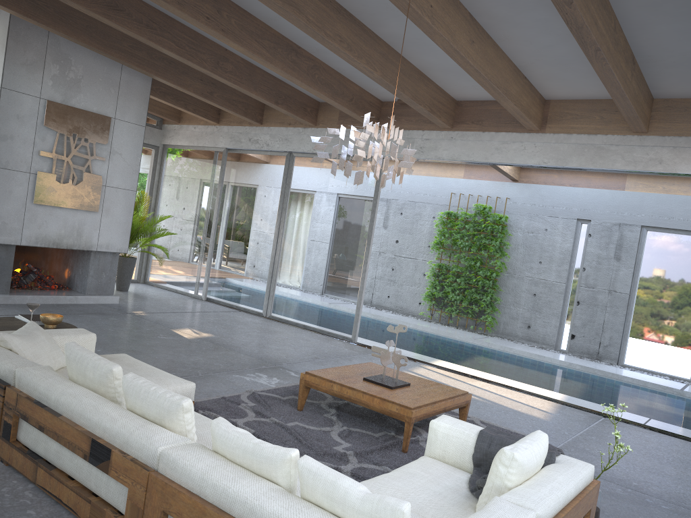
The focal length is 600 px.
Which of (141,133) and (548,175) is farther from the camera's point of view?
(548,175)

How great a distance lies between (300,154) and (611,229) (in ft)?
18.6

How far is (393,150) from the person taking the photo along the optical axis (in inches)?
168

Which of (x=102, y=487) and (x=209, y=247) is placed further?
(x=209, y=247)

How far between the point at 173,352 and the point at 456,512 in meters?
4.35

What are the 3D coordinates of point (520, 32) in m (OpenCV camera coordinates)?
(1.63, -2.10, 5.56)

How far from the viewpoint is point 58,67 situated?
7783mm

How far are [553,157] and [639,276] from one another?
452 cm

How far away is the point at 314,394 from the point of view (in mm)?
5693

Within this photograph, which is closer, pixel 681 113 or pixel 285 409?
pixel 285 409

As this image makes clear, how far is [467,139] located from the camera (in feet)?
25.4

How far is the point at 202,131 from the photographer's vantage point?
10.9m

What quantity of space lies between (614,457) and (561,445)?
1.44ft

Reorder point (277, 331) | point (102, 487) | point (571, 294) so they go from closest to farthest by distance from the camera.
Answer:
point (102, 487) → point (277, 331) → point (571, 294)

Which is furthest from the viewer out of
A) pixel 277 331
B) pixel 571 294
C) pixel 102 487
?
pixel 571 294

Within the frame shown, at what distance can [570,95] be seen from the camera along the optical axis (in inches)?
270

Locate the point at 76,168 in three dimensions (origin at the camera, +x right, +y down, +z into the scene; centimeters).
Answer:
(-366, -123, 814)

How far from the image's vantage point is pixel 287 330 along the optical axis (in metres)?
8.92

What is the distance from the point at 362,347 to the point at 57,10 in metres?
5.75

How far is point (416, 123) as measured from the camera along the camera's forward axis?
8.20 metres

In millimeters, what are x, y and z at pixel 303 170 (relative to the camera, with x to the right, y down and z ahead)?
(-664, -1408, 9569)

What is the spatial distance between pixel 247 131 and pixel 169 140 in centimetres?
214

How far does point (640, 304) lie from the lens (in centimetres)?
1039
